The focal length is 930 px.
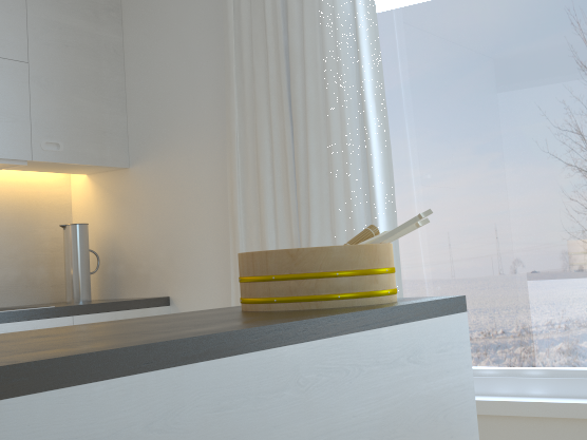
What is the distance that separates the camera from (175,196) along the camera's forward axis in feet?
13.6

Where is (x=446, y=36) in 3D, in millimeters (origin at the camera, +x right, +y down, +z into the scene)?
(582, -703, 3578)

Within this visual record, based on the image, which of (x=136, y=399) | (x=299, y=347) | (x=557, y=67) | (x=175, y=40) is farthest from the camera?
(x=175, y=40)

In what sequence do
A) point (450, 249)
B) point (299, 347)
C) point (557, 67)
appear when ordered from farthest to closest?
point (450, 249), point (557, 67), point (299, 347)

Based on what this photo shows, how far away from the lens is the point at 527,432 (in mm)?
3327

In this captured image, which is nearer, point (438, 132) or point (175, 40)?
point (438, 132)

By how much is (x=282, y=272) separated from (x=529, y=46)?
1726 mm

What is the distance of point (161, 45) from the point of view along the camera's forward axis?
166 inches

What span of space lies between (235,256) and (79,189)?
1.04 m

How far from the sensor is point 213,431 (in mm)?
1461

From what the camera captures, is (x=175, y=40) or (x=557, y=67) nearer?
(x=557, y=67)

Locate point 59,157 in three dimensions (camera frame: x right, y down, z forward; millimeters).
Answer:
(-1001, -265, 3936)

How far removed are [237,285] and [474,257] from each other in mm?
977

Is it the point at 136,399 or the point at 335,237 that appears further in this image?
the point at 335,237

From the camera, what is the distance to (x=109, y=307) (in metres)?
3.84

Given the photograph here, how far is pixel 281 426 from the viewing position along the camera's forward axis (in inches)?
63.8

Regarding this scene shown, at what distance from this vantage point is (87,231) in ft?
13.9

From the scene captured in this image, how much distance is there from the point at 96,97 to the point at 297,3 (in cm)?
105

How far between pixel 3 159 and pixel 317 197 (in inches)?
50.1

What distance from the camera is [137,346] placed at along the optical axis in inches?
52.3

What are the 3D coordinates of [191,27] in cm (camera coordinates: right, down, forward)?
(-46, -86, 412)

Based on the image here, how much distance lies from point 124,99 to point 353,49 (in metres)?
1.23

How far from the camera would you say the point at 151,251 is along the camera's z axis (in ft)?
13.9
